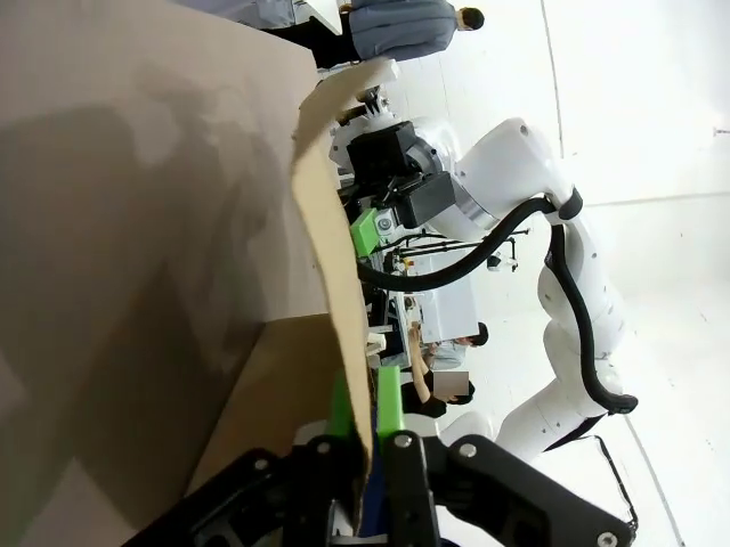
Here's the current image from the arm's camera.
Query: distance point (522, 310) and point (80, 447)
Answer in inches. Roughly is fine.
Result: 142
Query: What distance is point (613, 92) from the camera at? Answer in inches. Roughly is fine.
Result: 126
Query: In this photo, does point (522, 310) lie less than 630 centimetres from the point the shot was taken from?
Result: yes
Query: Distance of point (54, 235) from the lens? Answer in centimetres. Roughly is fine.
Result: 14
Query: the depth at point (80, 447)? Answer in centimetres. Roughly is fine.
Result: 14
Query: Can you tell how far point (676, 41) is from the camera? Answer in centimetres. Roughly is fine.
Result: 279
